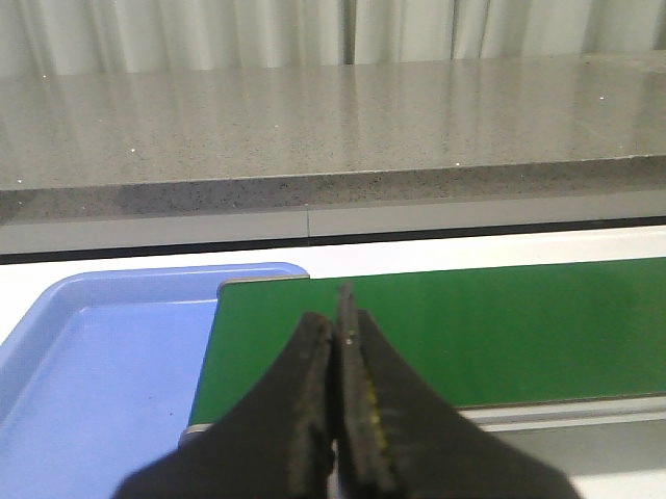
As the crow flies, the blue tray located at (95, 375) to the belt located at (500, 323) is 326 mm.
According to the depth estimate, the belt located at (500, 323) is 376 mm from the camera.
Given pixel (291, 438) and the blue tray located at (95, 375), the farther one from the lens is the blue tray located at (95, 375).
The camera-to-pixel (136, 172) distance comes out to 579 mm.
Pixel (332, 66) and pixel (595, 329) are 781 mm apart.
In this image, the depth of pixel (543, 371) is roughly 335 mm.
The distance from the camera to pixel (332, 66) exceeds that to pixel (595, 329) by 647 mm.
